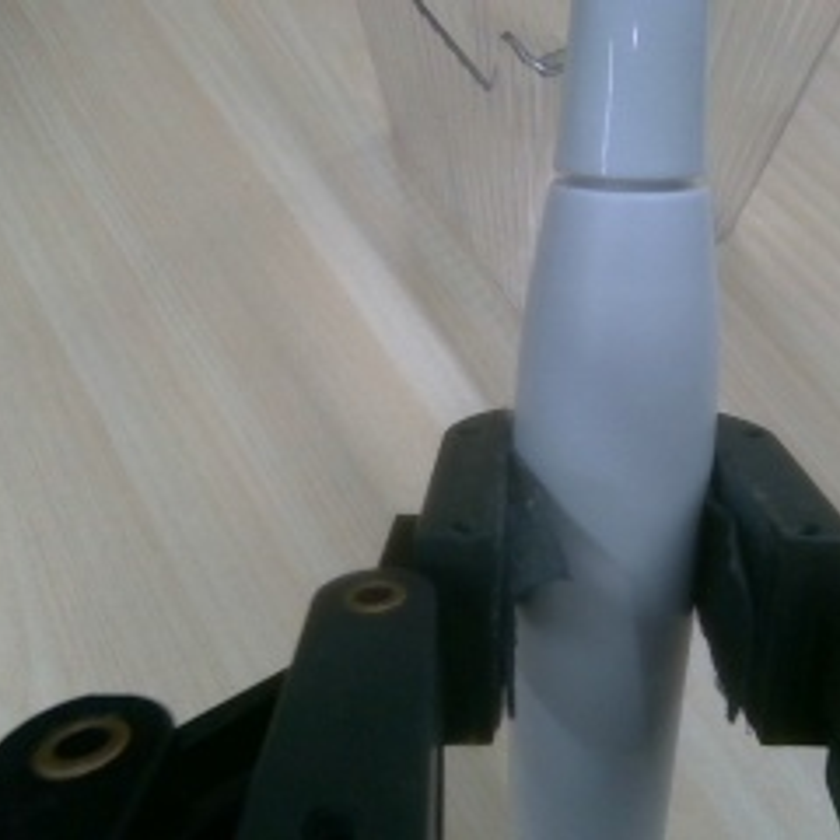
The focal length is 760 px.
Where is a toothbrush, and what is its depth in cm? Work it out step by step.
Pixel: (617, 376)
Endpoints: (516, 418), (712, 420)
Size in pixels = √((712 − 516)² + (420 − 418)²) = 196 px
Real size ≈ 2.2 cm
Depth = focal length × real size / size in pixels = 760 × 2.2 / 196 = 8.5 cm
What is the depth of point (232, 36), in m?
0.280
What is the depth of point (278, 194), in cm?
25.3
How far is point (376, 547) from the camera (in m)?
0.209
